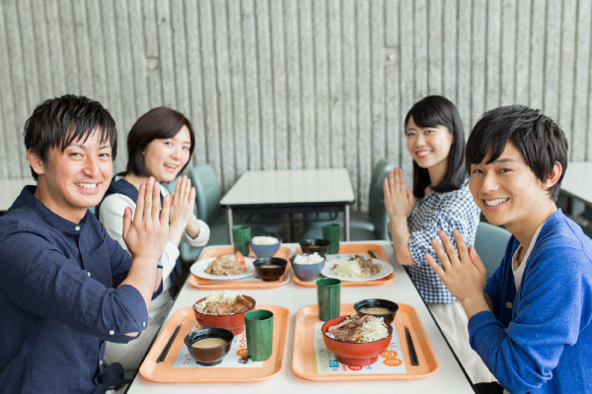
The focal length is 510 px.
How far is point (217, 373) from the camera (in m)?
1.247
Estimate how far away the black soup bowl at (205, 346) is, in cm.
126.1
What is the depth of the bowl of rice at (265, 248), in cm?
208.0
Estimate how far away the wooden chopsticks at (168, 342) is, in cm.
134.8
